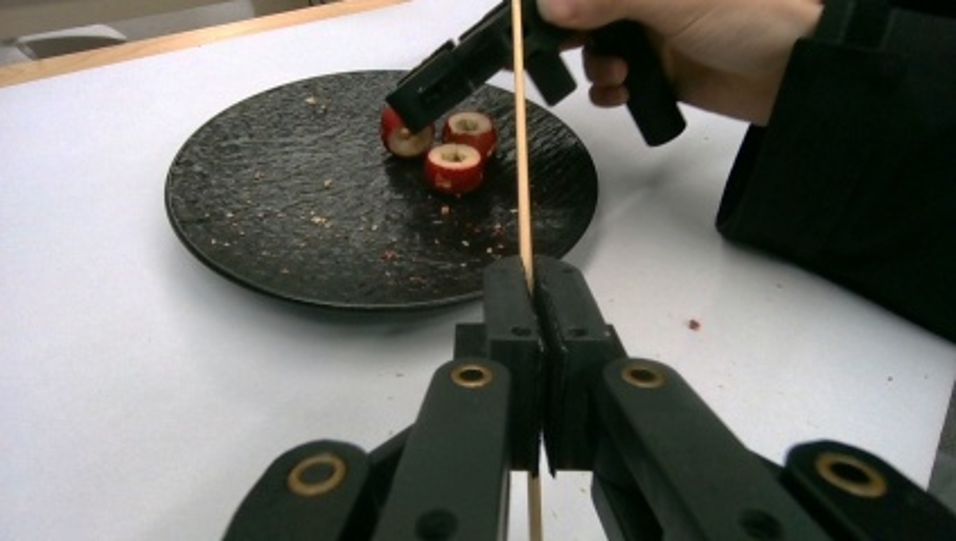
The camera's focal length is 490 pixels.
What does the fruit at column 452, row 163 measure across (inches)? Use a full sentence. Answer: In reality, the fruit at column 452, row 163 is 1.1 in wide.
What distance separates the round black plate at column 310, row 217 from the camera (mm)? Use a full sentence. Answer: From the viewpoint of this photo, the round black plate at column 310, row 217 is 229 mm away.
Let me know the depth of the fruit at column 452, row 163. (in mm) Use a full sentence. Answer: The distance between the lens and the fruit at column 452, row 163 is 242 mm.
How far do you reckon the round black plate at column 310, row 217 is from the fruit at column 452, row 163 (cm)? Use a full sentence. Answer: Between the round black plate at column 310, row 217 and the fruit at column 452, row 163, the distance is 7.3 cm.
